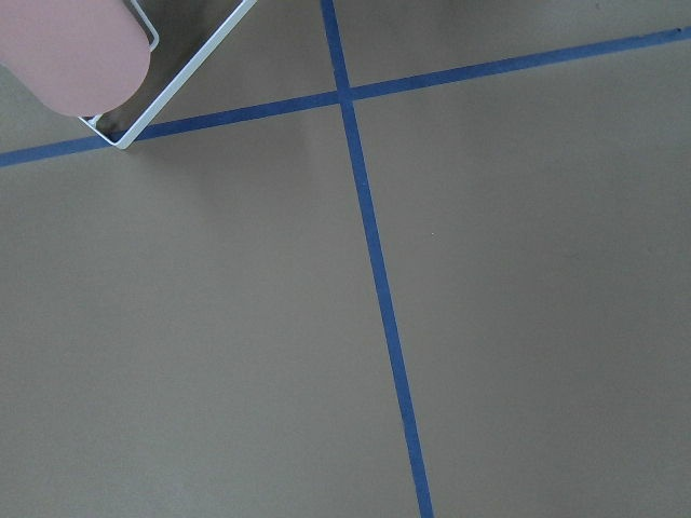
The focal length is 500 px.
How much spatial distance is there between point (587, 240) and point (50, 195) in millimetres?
406

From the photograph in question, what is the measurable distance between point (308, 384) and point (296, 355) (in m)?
0.02

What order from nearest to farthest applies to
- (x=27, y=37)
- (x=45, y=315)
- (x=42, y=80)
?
(x=27, y=37) → (x=42, y=80) → (x=45, y=315)

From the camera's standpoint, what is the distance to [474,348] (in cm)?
38.2

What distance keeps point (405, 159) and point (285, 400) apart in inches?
8.01

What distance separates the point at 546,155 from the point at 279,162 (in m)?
0.20

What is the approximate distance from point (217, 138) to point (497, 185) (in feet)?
0.70

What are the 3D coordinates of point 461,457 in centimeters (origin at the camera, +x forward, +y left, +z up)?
(38.1, -8.8, -14.8)

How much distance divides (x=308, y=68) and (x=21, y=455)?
1.179ft

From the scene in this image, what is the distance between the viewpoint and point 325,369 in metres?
0.38

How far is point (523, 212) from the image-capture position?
383 mm

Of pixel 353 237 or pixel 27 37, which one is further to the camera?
pixel 353 237

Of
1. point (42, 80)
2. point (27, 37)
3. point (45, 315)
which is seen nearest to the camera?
point (27, 37)

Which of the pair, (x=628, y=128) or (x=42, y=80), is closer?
(x=42, y=80)

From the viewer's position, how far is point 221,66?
1.232 feet

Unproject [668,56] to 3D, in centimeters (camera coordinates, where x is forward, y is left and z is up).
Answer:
(38.7, -25.0, 15.9)

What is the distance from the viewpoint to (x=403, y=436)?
380mm

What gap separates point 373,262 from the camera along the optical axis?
37.9cm

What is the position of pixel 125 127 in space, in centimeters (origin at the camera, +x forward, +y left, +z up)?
(36.9, 16.2, 9.9)

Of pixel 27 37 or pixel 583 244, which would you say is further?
pixel 583 244

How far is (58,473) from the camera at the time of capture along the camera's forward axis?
0.37 metres

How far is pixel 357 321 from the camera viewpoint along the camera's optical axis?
379 millimetres

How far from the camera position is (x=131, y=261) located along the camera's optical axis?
37.3 cm
